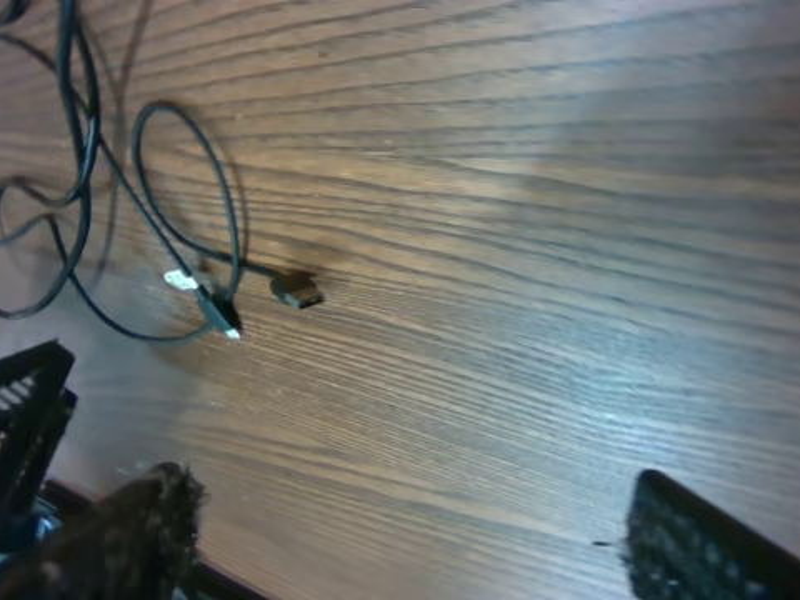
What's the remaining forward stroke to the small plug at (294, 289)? 141 millimeters more.
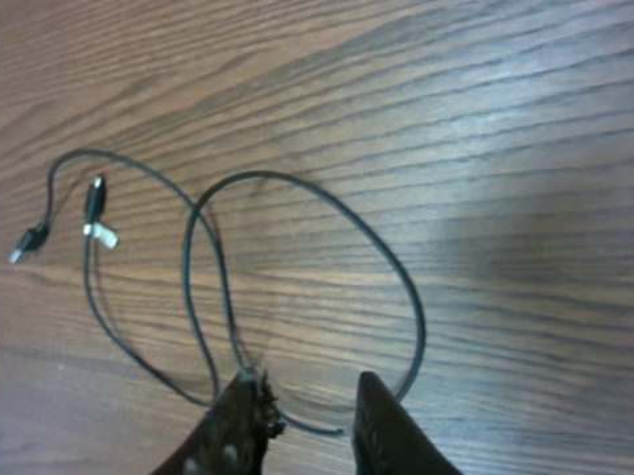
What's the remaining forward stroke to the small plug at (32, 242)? 212 millimeters more.
